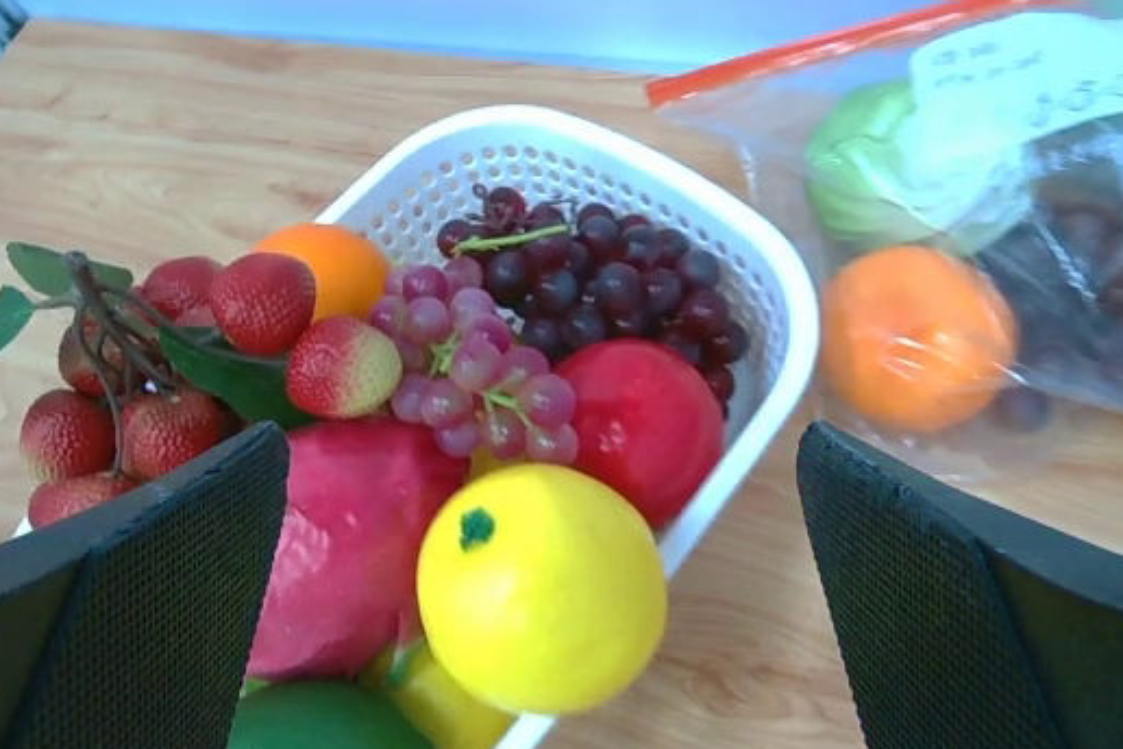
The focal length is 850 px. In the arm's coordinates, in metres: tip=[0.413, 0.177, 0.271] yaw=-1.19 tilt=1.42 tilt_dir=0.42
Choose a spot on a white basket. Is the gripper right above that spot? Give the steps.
White basket: pixel (547, 153)
Spot straight below the gripper: (635, 617)
Error right in the image ≈ -0.038 m
Error up in the image ≈ 0.238 m
Image right, in the arm's axes = (cos(yaw), sin(yaw)) = (cos(-1.19), sin(-1.19)) = (0.372, -0.928)
Image up, in the arm's axes = (-sin(yaw), cos(yaw)) = (0.928, 0.372)
Move = error right · image right + error up · image up = -0.038 · (0.372, -0.928) + 0.238 · (0.928, 0.372) = (0.207, 0.124) m
Goal = tip + move = (0.413, 0.177) + (0.207, 0.124) = (0.620, 0.301) m
Distance to move = √(0.207² + 0.124²) = 0.241 m
Lined up (within 0.02 m)? 0.241 ≥ 0.02, so no
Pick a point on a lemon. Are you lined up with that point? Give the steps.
Lemon: pixel (543, 582)
Spot straight below the gripper: (635, 617)
Error right in the image ≈ -0.024 m
Error up in the image ≈ 0.007 m
Image right, in the arm's axes = (cos(yaw), sin(yaw)) = (cos(-1.19), sin(-1.19)) = (0.372, -0.928)
Image up, in the arm's axes = (-sin(yaw), cos(yaw)) = (0.928, 0.372)
Move = error right · image right + error up · image up = -0.024 · (0.372, -0.928) + 0.007 · (0.928, 0.372) = (-0.002, 0.025) m
Goal = tip + move = (0.413, 0.177) + (-0.002, 0.025) = (0.411, 0.202) m
Distance to move = √((-0.002)² + 0.025²) = 0.025 m
Lined up (within 0.02 m)? 0.025 ≥ 0.02, so no
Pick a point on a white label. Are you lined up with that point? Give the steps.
White label: pixel (997, 83)
Spot straight below the gripper: (635, 617)
Error right in the image ≈ 0.159 m
Error up in the image ≈ 0.209 m
Image right, in the arm's axes = (cos(yaw), sin(yaw)) = (cos(-1.19), sin(-1.19)) = (0.372, -0.928)
Image up, in the arm's axes = (-sin(yaw), cos(yaw)) = (0.928, 0.372)
Move = error right · image right + error up · image up = 0.159 · (0.372, -0.928) + 0.209 · (0.928, 0.372) = (0.253, -0.070) m
Goal = tip + move = (0.413, 0.177) + (0.253, -0.070) = (0.666, 0.107) m
Distance to move = √(0.253² + (-0.070)²) = 0.263 m
Lined up (within 0.02 m)? 0.263 ≥ 0.02, so no
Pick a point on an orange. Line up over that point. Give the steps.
Orange: pixel (919, 345)
Spot straight below the gripper: (635, 617)
Error right in the image ≈ 0.114 m
Error up in the image ≈ 0.118 m
Image right, in the arm's axes = (cos(yaw), sin(yaw)) = (cos(-1.19), sin(-1.19)) = (0.372, -0.928)
Image up, in the arm's axes = (-sin(yaw), cos(yaw)) = (0.928, 0.372)
Move = error right · image right + error up · image up = 0.114 · (0.372, -0.928) + 0.118 · (0.928, 0.372) = (0.152, -0.062) m
Goal = tip + move = (0.413, 0.177) + (0.152, -0.062) = (0.565, 0.115) m
Distance to move = √(0.152² + (-0.062)²) = 0.164 m
Already lined up (within 0.02 m)? 0.164 ≥ 0.02, so no
